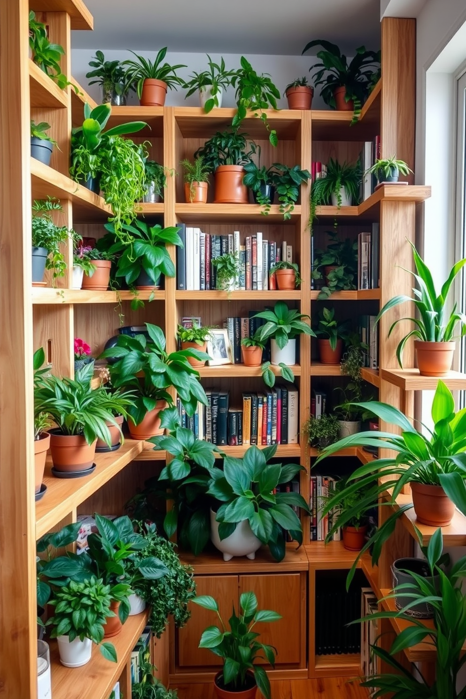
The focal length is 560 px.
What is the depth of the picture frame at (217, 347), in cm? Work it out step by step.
Opposite edges: (216, 328), (220, 365)
True size ≈ 18.5 cm
Size in pixels = √((220 - 216)² + (365 - 328)²) = 37 px
Depth = focal length × true size / size in pixels = 560 × 18.5 / 37 = 280.0 cm
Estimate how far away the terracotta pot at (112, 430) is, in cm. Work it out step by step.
Opposite edges: (115, 416), (115, 450)
True size ≈ 13.1 cm
Size in pixels = 450 - 416 = 34 px
Depth = focal length × true size / size in pixels = 560 × 13.1 / 34 = 215.8 cm
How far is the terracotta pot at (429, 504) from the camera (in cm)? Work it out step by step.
Opposite edges: (413, 506), (454, 506)
True size ≈ 12.5 cm
Size in pixels = 454 - 413 = 41 px
Depth = focal length × true size / size in pixels = 560 × 12.5 / 41 = 170.7 cm
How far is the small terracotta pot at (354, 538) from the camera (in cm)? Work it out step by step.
Opposite edges: (354, 526), (354, 551)
True size ≈ 11.8 cm
Size in pixels = 551 - 526 = 25 px
Depth = focal length × true size / size in pixels = 560 × 11.8 / 25 = 264.3 cm
